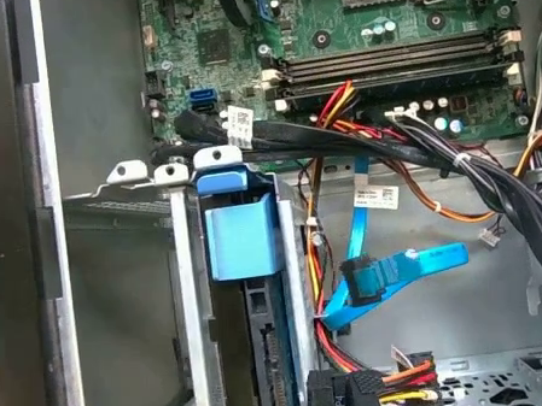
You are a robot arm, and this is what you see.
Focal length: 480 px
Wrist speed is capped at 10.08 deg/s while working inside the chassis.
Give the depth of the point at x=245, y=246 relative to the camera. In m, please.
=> 0.173
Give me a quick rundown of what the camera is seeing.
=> It's a view into an open computer case, with a green circuit board along the top and a metal bay with a blue plastic piece near the middle. Black, red, yellow and orange cables run across the interior, and a bright blue cable is folded on the right.
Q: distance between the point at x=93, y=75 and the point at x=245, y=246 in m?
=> 0.146
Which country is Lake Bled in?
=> Slovenia
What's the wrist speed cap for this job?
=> The wrist speed is capped at 10.08 deg/s.
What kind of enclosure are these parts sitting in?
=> An open metal computer case
